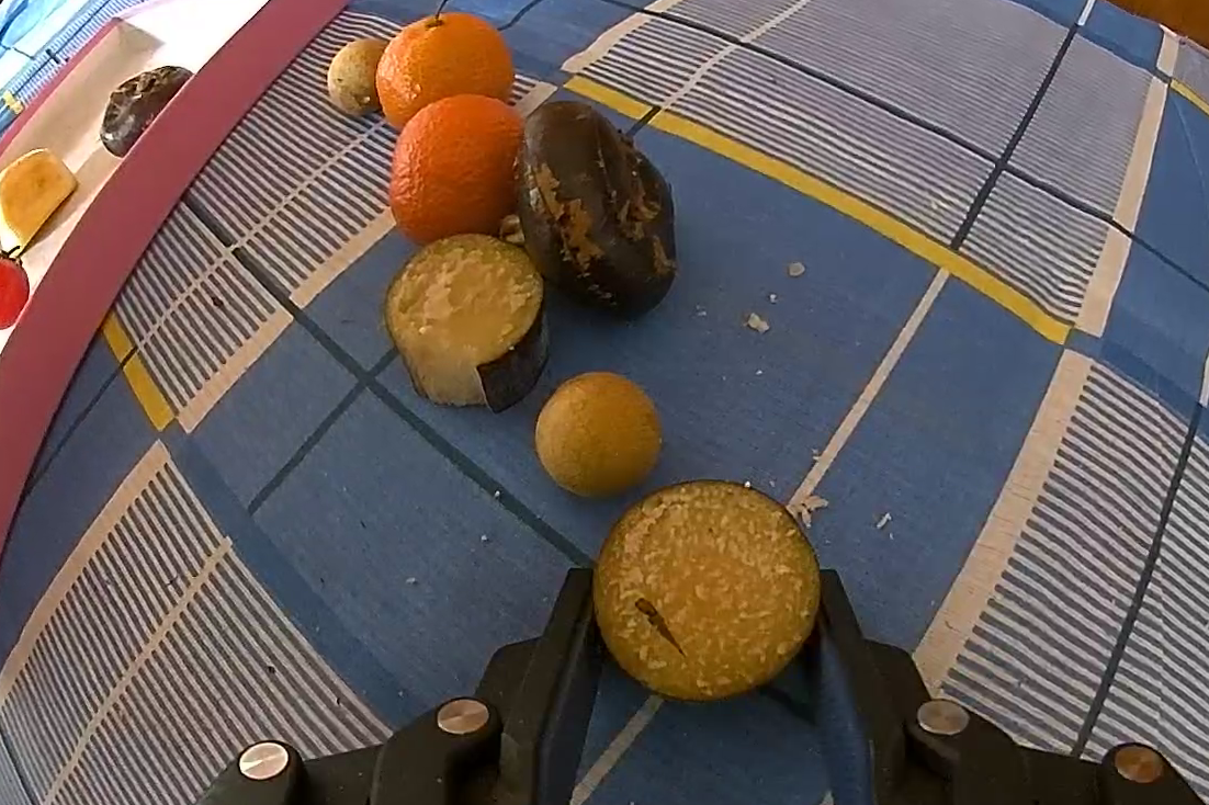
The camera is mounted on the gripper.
If you counted objects on each side of the photo's vertical midline, which side's count, left or right, would include the blue checked cloth @ (1138,418)?
Answer:
right
If the camera had to face away from the blue checked cloth @ (1138,418), which way would it rotate, left or right?
Answer:
left
If the image is revealed gradually from the bottom up, which of the small round yellow fruit @ (595,438) or the large dark brown fruit @ (595,210) appears first?
Answer:
the small round yellow fruit
